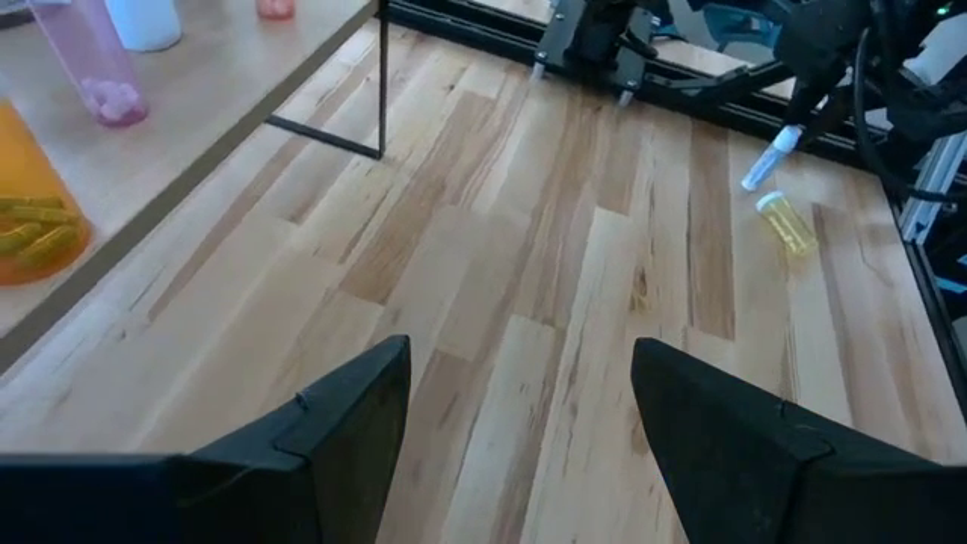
Query: For the pink bottle at pixel (x=115, y=95) to be kept by the crop, which half of the frame should be trimmed off, left or right?
Result: right
Query: Is the horizontal gap from the pink bottle at pixel (x=115, y=95) to the right edge bigger than half the image width?
Result: yes
Query: Fill the blank with right or left so the sentence is correct for the camera view: 'The gripper is not to the ___ of the orange jar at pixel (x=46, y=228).'
Result: left
Query: Reading the camera's view from left to right, is the gripper reached after the orange jar?
Result: yes
